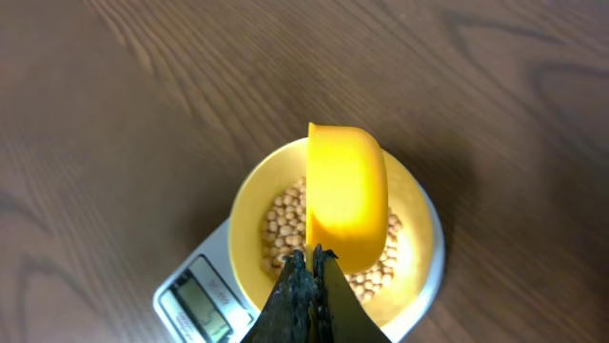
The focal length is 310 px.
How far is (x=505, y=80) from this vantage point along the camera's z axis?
0.906 feet

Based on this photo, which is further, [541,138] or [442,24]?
[442,24]

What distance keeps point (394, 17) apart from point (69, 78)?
37.4 centimetres

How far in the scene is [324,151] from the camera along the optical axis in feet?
0.35

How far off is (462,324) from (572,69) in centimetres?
23.9

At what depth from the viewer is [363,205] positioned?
0.331 ft

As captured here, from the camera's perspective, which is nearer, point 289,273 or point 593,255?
point 289,273

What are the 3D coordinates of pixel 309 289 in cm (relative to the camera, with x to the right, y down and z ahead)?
(0.2, 3.0, 7.7)

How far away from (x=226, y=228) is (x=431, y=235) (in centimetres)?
15.7

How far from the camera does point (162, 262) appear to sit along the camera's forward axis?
0.904ft

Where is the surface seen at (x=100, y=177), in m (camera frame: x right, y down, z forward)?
(-0.205, 0.008, 0.313)

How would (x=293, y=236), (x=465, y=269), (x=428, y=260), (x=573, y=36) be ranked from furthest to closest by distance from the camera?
(x=573, y=36) → (x=465, y=269) → (x=293, y=236) → (x=428, y=260)

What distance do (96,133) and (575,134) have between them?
0.45 meters

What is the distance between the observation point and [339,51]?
0.31m

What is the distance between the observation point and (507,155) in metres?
0.26

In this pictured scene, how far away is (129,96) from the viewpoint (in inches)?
13.29

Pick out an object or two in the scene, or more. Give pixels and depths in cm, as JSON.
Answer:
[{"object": "yellow measuring spoon", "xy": [346, 194], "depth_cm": 10.1}, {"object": "bowl", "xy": [415, 206], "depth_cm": 17.8}]

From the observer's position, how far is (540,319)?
0.718ft
